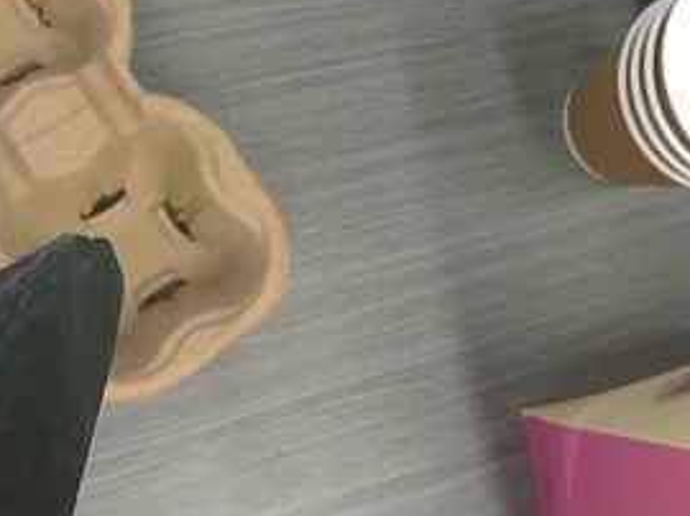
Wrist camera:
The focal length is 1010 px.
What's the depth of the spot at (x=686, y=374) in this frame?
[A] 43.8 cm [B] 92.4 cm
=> [A]
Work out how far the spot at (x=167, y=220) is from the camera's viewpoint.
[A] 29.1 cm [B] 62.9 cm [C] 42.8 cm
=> [C]
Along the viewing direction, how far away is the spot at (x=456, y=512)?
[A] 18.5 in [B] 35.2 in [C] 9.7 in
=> [A]
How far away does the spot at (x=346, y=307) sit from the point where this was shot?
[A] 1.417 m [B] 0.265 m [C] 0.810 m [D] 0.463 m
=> [D]
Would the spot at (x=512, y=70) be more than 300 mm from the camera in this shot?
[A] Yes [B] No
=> [A]
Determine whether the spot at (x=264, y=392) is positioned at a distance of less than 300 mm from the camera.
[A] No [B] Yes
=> [A]
